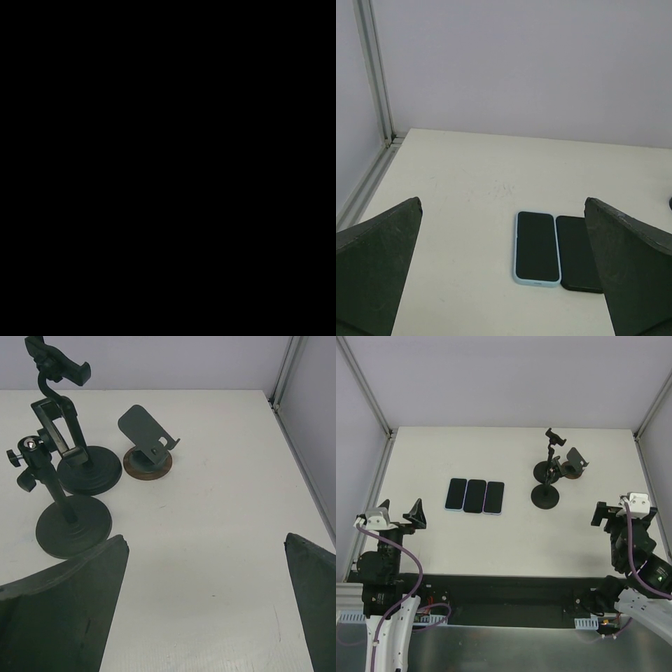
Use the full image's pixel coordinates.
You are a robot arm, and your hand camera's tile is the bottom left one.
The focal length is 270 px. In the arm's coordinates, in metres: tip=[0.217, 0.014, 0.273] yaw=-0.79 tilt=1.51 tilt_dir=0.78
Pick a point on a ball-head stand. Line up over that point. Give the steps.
Ball-head stand: at (73, 525)
Where the gripper would land: (188, 637)
Offset right in the image: about -0.184 m
Offset up in the image: about 0.148 m
Image right, in the arm's axes = (cos(yaw), sin(yaw)) = (cos(-0.79), sin(-0.79)) = (0.704, -0.710)
Image up, in the arm's axes = (-sin(yaw), cos(yaw)) = (0.710, 0.704)
Move = offset right * image right + offset up * image up = -0.184 * (0.704, -0.710) + 0.148 * (0.710, 0.704) = (-0.024, 0.235) m
Target = tip + move = (0.217, 0.014) + (-0.024, 0.235) = (0.193, 0.249) m
Length of the move = sqrt((-0.024)^2 + 0.235^2) = 0.236 m
Lined up before moving (within 0.02 m)? 0.236 >= 0.02, so no
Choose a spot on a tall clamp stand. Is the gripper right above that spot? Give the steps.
Tall clamp stand: at (88, 472)
Where the gripper would land: (188, 637)
Offset right in the image: about -0.190 m
Offset up in the image: about 0.259 m
Image right, in the arm's axes = (cos(yaw), sin(yaw)) = (cos(-0.79), sin(-0.79)) = (0.704, -0.710)
Image up, in the arm's axes = (-sin(yaw), cos(yaw)) = (0.710, 0.704)
Move = offset right * image right + offset up * image up = -0.190 * (0.704, -0.710) + 0.259 * (0.710, 0.704) = (0.050, 0.317) m
Target = tip + move = (0.217, 0.014) + (0.050, 0.317) = (0.267, 0.331) m
Length of the move = sqrt(0.050^2 + 0.317^2) = 0.321 m
Lined up (within 0.02 m)? 0.321 >= 0.02, so no
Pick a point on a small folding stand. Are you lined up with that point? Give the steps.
Small folding stand: at (148, 441)
Where the gripper would land: (188, 637)
Offset right in the image: about -0.085 m
Offset up in the image: about 0.293 m
Image right, in the arm's axes = (cos(yaw), sin(yaw)) = (cos(-0.79), sin(-0.79)) = (0.704, -0.710)
Image up, in the arm's axes = (-sin(yaw), cos(yaw)) = (0.710, 0.704)
Move = offset right * image right + offset up * image up = -0.085 * (0.704, -0.710) + 0.293 * (0.710, 0.704) = (0.148, 0.267) m
Target = tip + move = (0.217, 0.014) + (0.148, 0.267) = (0.365, 0.281) m
Length of the move = sqrt(0.148^2 + 0.267^2) = 0.305 m
Lined up (within 0.02 m)? 0.305 >= 0.02, so no
